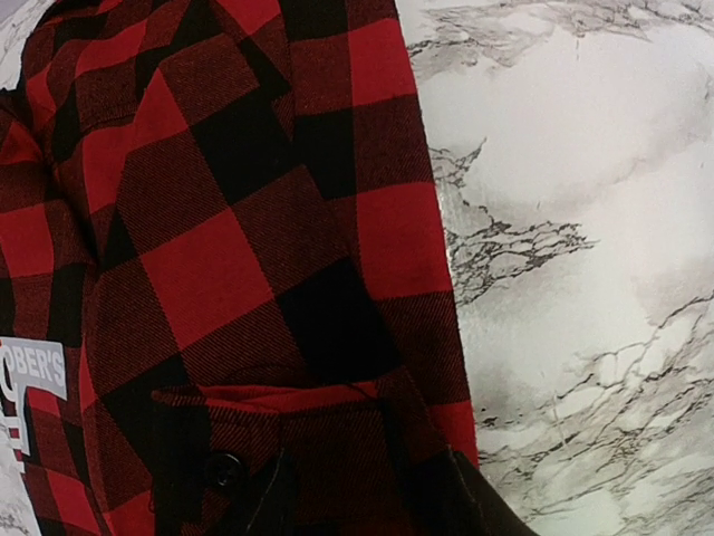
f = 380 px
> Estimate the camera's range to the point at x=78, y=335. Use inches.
4.9 inches
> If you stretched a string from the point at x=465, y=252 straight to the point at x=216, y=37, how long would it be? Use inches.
5.4 inches
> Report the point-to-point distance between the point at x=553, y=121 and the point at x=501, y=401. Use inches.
4.4 inches
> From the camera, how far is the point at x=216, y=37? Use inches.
5.2 inches
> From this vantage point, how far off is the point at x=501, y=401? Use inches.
5.0 inches
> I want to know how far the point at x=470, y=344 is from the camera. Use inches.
5.1 inches
